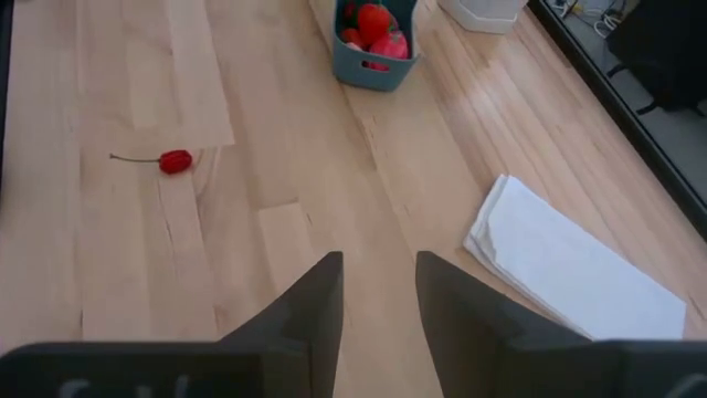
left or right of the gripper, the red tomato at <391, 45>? I'm going with right.
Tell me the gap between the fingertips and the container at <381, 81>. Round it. Roughly 35 centimeters.
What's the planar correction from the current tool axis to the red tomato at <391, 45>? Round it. Shift 4 centimeters to the right and 8 centimeters up.
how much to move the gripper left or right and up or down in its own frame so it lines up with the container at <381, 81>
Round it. The sideways and vertical offset from the gripper's axis to the container at <381, 81> is 2 centimeters to the right and 4 centimeters up.
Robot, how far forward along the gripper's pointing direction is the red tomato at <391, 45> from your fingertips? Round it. 35 centimeters along the approach axis.
